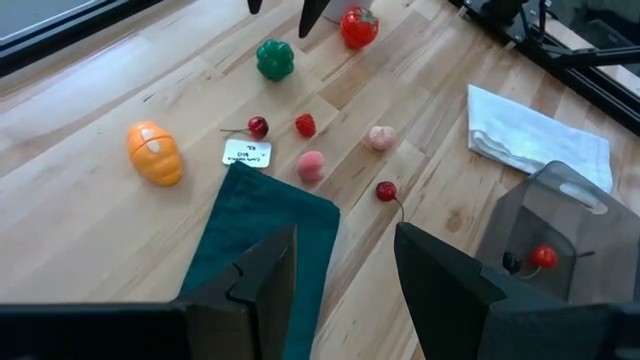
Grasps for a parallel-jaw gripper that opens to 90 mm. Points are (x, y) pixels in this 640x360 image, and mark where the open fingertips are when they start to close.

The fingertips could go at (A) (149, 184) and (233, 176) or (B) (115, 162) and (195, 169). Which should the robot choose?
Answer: B

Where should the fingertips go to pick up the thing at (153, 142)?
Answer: [[120, 163], [189, 151]]

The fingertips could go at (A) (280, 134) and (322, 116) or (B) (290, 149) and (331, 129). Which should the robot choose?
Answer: A

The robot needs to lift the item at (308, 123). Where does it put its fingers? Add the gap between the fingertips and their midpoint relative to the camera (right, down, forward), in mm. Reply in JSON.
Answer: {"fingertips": [[286, 121], [323, 136]], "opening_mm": 48, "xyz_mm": [-21, -65, 392]}

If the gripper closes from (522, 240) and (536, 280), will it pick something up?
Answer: No

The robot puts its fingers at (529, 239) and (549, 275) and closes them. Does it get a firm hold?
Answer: Yes

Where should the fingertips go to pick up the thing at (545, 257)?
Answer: [[529, 238], [548, 277]]

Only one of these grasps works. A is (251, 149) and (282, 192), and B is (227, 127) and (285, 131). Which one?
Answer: B

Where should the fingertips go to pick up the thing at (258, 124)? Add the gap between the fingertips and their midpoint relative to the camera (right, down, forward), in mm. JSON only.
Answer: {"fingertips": [[237, 127], [276, 134]], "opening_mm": 44, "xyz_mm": [-74, -60, 373]}

